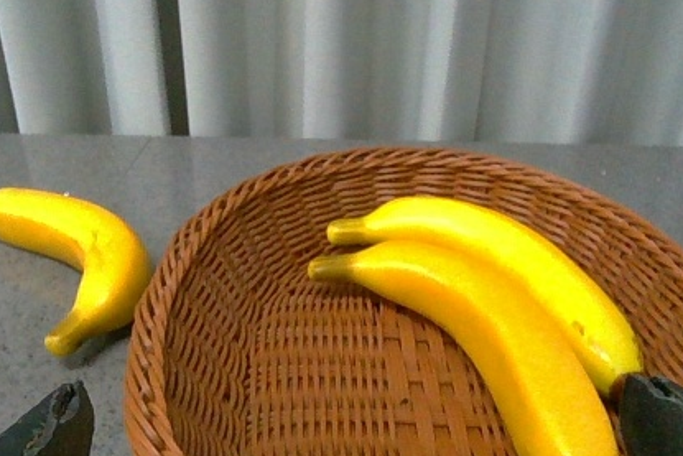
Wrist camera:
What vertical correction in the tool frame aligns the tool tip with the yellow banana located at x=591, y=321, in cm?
Down: 11.1 cm
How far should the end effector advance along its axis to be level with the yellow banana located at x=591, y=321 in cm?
17.0 cm
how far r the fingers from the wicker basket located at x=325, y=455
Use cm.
18.9 cm
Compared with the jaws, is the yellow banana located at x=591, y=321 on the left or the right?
Right
